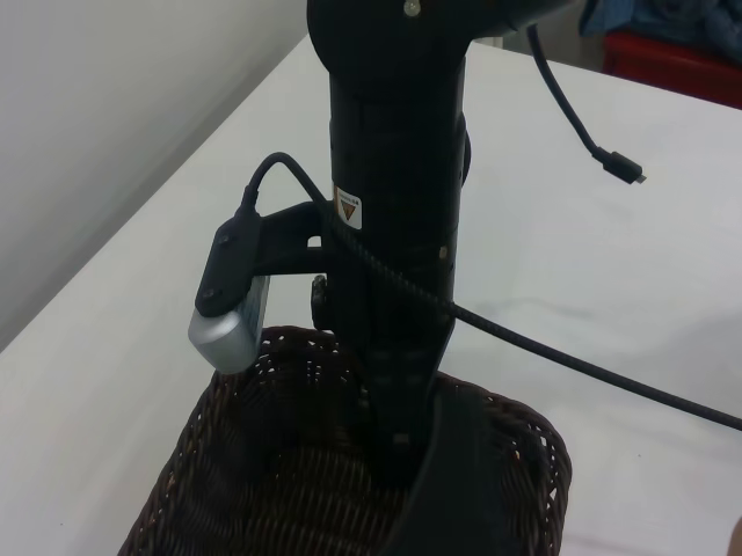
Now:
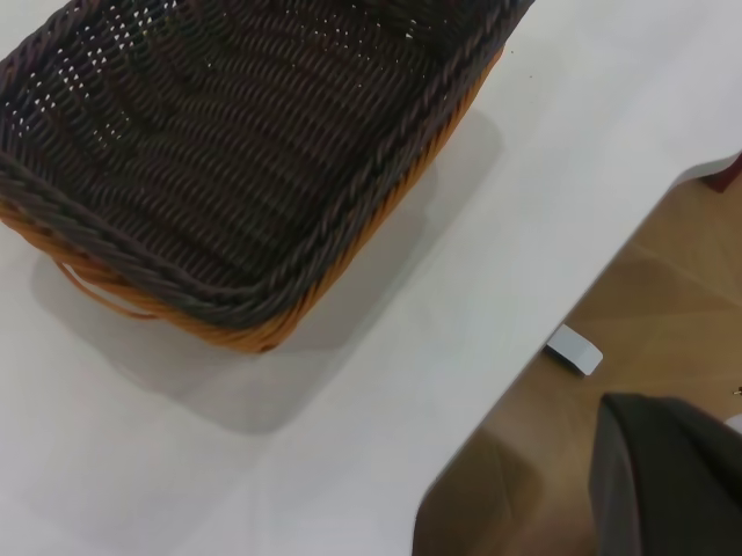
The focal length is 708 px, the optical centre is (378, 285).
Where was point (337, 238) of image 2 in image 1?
out of view
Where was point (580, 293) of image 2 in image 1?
out of view
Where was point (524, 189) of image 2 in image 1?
out of view
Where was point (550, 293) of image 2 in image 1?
out of view
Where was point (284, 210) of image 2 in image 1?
out of view
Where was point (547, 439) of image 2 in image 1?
out of view
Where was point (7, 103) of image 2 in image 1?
out of view
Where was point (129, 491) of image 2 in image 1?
out of view
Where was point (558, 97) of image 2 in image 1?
[597, 448]
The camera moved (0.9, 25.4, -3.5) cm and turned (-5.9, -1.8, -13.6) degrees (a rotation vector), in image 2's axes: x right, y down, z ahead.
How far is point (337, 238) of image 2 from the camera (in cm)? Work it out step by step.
Match in image 1: out of view, so can't triangulate
Depth by eye ≈ 34.4 cm
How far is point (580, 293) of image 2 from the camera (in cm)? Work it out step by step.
Match in image 1: out of view, so can't triangulate
Depth by eye ≈ 48.0 cm
